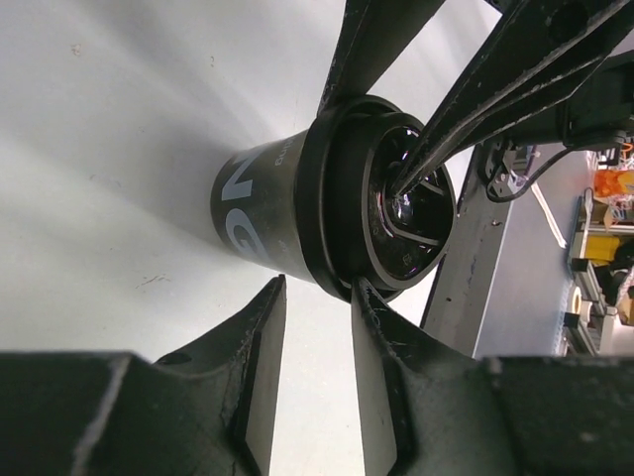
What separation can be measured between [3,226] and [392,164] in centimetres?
15.6

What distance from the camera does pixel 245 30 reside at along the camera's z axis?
0.227 metres

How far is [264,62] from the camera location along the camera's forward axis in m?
0.238

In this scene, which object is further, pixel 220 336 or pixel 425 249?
pixel 425 249

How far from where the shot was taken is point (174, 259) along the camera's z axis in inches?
7.95

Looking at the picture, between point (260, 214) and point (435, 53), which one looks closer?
point (260, 214)

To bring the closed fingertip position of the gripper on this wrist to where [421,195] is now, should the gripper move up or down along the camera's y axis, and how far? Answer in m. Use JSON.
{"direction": "up", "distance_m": 0.038}

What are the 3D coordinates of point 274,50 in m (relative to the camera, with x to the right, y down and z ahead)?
(-0.029, -0.120, 0.243)

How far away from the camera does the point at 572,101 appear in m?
0.417

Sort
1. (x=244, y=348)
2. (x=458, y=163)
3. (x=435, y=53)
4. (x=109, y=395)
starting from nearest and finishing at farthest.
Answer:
1. (x=109, y=395)
2. (x=244, y=348)
3. (x=435, y=53)
4. (x=458, y=163)

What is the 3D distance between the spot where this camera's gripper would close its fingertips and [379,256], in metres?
0.027

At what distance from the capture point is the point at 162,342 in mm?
199

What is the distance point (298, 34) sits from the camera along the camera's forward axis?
0.840 ft

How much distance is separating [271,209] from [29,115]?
0.348 feet

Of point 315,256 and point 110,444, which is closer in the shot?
point 110,444

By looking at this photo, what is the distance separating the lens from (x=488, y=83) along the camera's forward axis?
0.114 metres

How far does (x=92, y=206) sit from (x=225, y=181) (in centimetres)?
6.2

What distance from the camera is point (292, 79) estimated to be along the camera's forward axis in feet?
0.833

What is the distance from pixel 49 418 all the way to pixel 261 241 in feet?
0.484

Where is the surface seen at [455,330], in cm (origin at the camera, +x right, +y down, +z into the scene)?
(14.7, 9.8, 42.1)

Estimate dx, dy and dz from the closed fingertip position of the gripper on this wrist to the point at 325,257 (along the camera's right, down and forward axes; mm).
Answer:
(4, -12, -8)

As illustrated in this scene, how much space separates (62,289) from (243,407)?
13.9 cm

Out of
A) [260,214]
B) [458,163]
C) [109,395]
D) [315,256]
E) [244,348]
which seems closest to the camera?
[109,395]

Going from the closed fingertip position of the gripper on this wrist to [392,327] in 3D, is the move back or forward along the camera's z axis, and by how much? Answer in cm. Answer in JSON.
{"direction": "back", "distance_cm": 5.5}

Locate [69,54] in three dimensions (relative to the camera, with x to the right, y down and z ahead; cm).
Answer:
(-10.8, -8.1, 16.5)

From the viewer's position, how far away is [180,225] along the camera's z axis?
20.3 cm

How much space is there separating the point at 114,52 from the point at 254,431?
18.0 cm
